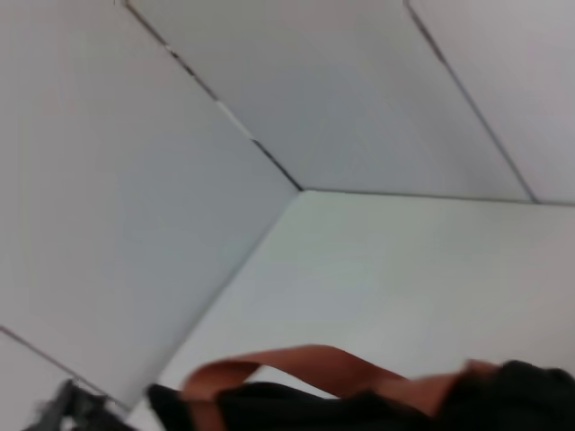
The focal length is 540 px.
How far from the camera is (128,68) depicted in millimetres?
703

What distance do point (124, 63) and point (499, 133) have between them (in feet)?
1.55

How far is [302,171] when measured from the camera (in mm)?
788

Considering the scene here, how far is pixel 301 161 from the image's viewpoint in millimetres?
763

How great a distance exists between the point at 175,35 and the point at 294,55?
0.722 feet

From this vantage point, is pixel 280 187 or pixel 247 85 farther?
pixel 280 187

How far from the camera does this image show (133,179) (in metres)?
0.72

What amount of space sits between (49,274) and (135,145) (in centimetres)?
19.4

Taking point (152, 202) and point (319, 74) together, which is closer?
point (319, 74)

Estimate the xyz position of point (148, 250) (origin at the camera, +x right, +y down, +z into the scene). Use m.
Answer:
(-0.197, 0.045, 0.743)

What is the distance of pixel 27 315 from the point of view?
2.212 ft

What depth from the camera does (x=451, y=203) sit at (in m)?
0.59

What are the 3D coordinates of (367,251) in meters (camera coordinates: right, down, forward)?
(0.087, 0.041, 0.634)

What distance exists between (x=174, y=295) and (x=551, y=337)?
1.667 feet

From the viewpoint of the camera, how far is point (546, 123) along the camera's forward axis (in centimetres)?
42.4

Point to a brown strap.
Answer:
(296, 360)

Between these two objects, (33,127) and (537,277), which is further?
(33,127)

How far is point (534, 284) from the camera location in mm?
452
